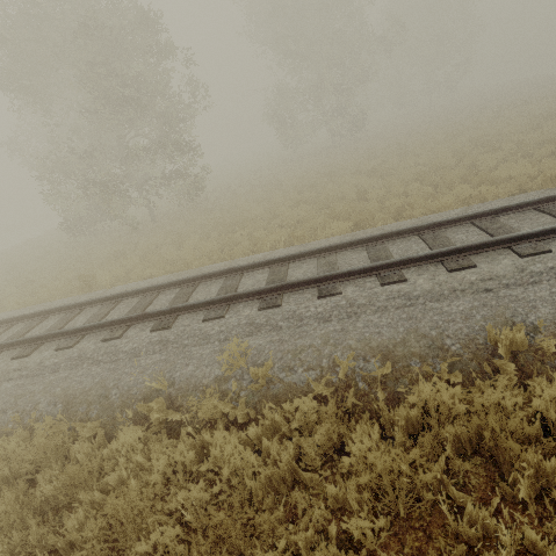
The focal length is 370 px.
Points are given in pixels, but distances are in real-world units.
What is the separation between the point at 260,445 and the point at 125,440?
1759mm

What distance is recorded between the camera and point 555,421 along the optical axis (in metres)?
3.79

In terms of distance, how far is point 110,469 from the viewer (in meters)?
4.53

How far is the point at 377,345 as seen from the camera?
5143mm

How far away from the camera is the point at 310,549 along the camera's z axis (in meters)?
3.48

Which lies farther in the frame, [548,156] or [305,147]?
[305,147]

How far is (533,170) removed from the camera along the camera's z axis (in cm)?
1029

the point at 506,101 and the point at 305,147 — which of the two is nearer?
the point at 506,101

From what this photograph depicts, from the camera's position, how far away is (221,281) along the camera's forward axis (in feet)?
28.2

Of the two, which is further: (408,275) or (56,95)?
(56,95)

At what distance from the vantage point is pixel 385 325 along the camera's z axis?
544cm

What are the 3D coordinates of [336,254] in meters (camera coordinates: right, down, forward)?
(1.25, -0.50, 8.01)

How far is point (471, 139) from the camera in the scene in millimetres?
17974

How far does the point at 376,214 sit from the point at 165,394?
332 inches

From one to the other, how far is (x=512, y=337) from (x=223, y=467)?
3.71m

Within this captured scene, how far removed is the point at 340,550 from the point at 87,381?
4.84 m

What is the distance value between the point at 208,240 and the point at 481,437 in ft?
37.0

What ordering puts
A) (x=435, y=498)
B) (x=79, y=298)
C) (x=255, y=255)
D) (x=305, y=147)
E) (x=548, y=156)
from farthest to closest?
(x=305, y=147)
(x=548, y=156)
(x=79, y=298)
(x=255, y=255)
(x=435, y=498)

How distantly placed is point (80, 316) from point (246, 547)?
7.53 metres

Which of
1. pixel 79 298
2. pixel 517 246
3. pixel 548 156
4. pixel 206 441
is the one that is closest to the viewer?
pixel 206 441

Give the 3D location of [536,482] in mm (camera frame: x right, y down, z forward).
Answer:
(2347, 1851, 3436)

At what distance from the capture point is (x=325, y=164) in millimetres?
25260
